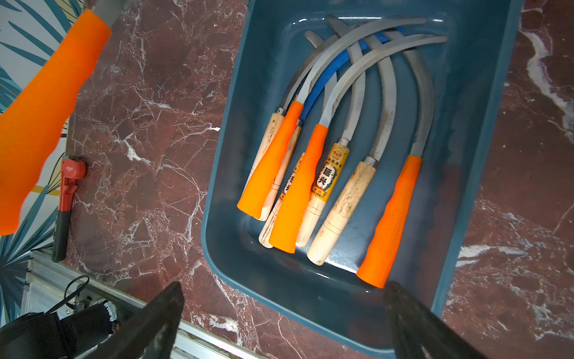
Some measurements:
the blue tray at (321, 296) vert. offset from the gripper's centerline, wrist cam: down 13 centimetres
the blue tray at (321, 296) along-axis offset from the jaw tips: 9 centimetres
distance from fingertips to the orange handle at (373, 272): 18 centimetres
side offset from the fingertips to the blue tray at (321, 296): right 5 centimetres
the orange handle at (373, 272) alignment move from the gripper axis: right 10 centimetres; down 10 centimetres
